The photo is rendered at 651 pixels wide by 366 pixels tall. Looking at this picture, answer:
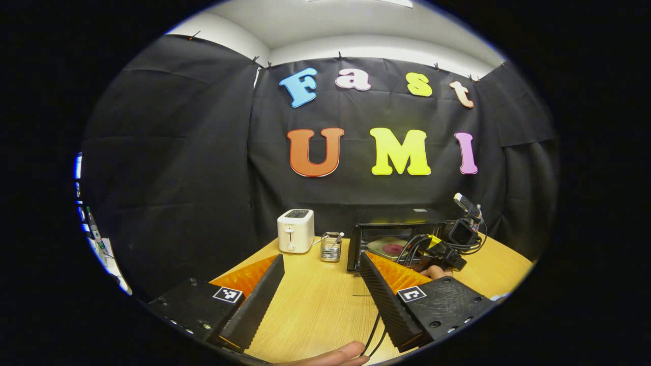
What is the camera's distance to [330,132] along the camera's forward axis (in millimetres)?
810

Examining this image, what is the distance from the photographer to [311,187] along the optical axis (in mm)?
819

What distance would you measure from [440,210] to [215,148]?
46.75 inches

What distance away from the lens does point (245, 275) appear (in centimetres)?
9.4

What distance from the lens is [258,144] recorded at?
802 millimetres

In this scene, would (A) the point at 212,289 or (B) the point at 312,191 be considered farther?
(B) the point at 312,191

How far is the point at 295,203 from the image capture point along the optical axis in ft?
2.73

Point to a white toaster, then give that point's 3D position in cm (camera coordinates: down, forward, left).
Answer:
(295,231), at (18.2, 55.1, 9.8)

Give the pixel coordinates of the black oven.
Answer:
(386, 239)

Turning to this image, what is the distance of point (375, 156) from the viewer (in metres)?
0.78

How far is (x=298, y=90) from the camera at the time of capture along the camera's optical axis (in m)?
0.83

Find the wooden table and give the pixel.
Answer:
[315,305]

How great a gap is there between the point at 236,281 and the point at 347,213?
735 mm

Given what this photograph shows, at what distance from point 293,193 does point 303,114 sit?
19.85 inches

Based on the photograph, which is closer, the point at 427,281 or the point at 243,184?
the point at 427,281

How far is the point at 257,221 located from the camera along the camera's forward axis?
0.86m

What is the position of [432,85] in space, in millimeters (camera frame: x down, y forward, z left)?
(-780, 705, -740)

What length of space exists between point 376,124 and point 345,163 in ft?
0.98

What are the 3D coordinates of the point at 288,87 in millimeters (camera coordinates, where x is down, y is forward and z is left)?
(-701, 832, 218)

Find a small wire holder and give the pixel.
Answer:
[331,246]

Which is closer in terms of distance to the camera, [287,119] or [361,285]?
[361,285]
